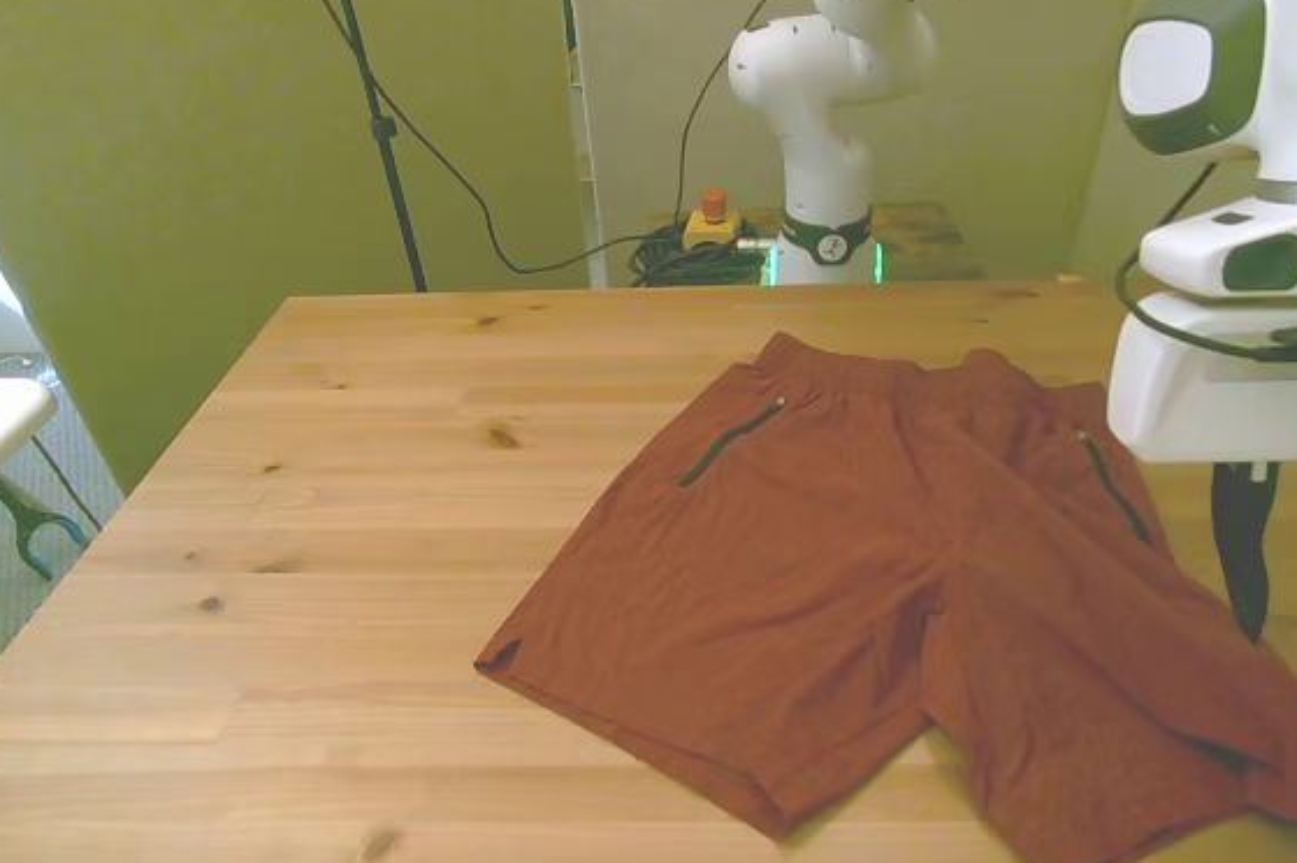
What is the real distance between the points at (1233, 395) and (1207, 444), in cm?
2.5
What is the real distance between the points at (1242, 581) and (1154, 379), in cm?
11.8
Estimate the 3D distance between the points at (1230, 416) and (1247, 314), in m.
0.05
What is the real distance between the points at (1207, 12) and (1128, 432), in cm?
19.2
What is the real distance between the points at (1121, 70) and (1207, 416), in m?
0.19
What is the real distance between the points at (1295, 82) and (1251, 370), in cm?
12.3
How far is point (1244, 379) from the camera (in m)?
0.41
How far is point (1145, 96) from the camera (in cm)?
45.7
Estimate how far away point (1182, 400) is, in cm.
41.0
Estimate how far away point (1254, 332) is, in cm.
40.3
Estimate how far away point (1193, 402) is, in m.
0.41
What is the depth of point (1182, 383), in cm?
40.8
